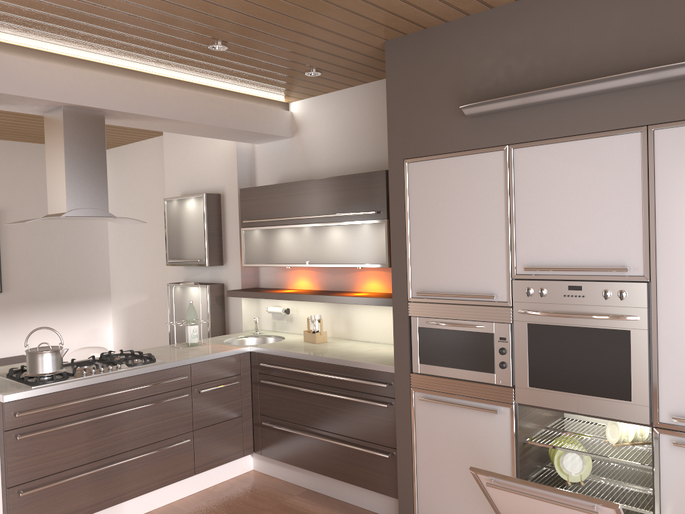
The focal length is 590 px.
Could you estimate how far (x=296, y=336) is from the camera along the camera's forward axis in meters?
4.50

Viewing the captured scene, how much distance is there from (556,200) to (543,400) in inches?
36.0

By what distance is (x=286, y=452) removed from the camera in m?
3.95

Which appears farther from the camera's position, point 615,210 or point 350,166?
point 350,166

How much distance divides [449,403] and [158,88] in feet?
8.42

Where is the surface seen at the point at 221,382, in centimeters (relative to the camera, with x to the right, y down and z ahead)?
(-81, 84, 396)

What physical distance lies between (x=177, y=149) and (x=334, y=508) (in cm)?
336

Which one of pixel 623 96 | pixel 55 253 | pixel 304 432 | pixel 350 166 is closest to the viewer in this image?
pixel 623 96

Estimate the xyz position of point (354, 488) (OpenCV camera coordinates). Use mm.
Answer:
(72, 1419, 3632)

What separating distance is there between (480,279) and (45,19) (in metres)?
2.40

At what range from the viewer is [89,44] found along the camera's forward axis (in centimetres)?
313

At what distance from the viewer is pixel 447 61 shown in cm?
299

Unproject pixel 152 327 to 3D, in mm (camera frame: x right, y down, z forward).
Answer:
(-1931, 716, 6020)

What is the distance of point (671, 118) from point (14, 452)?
338cm

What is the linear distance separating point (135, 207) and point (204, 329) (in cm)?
193

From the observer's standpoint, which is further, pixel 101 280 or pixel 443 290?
pixel 101 280

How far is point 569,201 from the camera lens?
2620 mm

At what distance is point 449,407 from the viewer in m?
3.07

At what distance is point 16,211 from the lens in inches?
229

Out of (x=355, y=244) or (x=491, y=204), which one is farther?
(x=355, y=244)

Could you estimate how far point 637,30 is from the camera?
2.41m

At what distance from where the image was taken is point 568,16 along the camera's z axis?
258 centimetres

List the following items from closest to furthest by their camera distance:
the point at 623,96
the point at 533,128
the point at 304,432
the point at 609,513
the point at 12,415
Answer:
the point at 609,513 → the point at 623,96 → the point at 533,128 → the point at 12,415 → the point at 304,432
